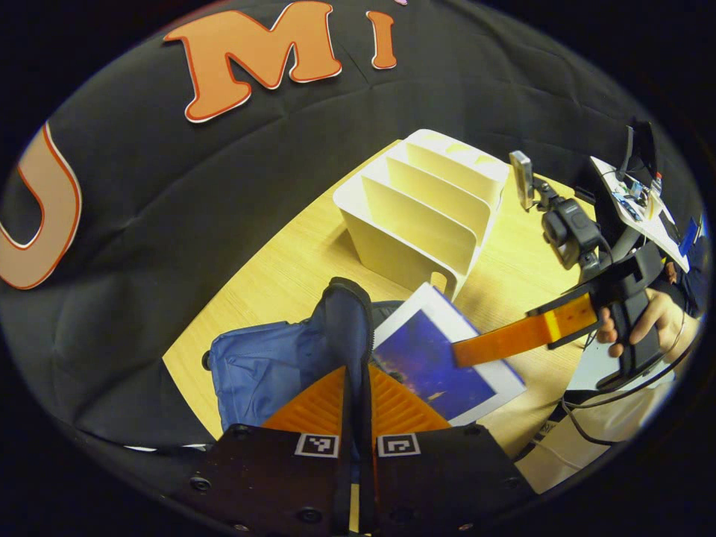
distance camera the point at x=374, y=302 0.453 metres
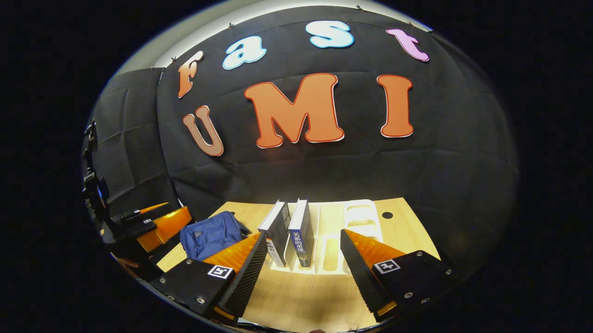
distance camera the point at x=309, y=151 0.627 metres
